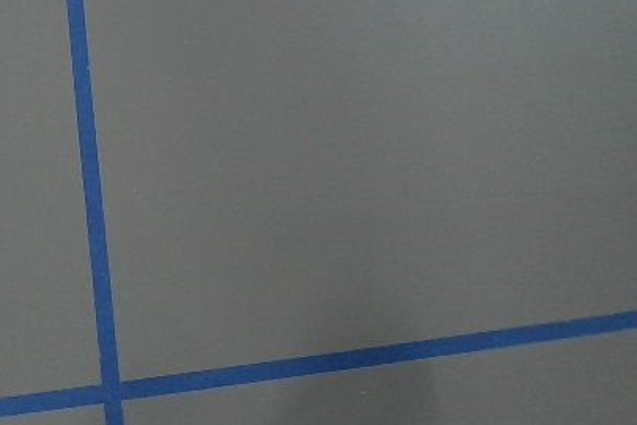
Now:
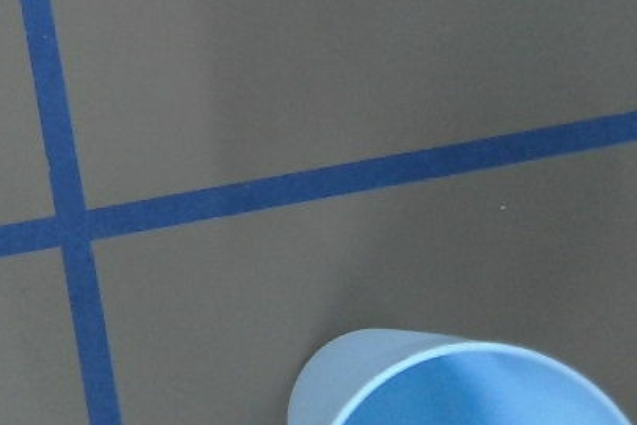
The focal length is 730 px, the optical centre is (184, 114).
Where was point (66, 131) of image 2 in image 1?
[111, 333]
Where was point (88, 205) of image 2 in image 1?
[121, 379]
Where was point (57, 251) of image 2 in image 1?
[101, 406]
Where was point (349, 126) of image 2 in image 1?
[277, 339]
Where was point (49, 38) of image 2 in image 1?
[104, 276]
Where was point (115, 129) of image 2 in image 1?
[140, 333]
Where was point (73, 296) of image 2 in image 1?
out of view
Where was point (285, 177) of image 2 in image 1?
[238, 367]
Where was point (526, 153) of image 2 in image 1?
[378, 360]
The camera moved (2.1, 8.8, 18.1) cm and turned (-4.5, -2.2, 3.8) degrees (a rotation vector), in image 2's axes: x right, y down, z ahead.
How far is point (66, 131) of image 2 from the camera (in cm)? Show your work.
Match in image 1: (111, 333)
Lens distortion: small
Corrected for the turn = (111, 333) rotated by (4.5, 2.2, -3.8) degrees = (153, 275)
Parallax in y = 275 − 131 = 144 px
Pixels from centre = 275 − 114 = 161 px
Depth = (focal length × move down − pixels from centre × move ahead) / parallax = (730 × 8.8 − 161 × 18.1) / 144 = (6424 − 2914.1) / 144 = 3509.9 / 144 = 24.4 cm
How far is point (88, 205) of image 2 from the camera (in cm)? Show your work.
Match in image 1: (121, 379)
Lens distortion: small
Corrected for the turn = (121, 379) rotated by (4.5, 2.2, -3.8) degrees = (166, 318)
Parallax in y = 318 − 205 = 113 px
Pixels from centre = 318 − 114 = 204 px
Depth = (focal length × move down − pixels from centre × move ahead) / parallax = (730 × 8.8 − 204 × 18.1) / 113 = (6424 − 3692.4) / 113 = 2731.6 / 113 = 24.2 cm
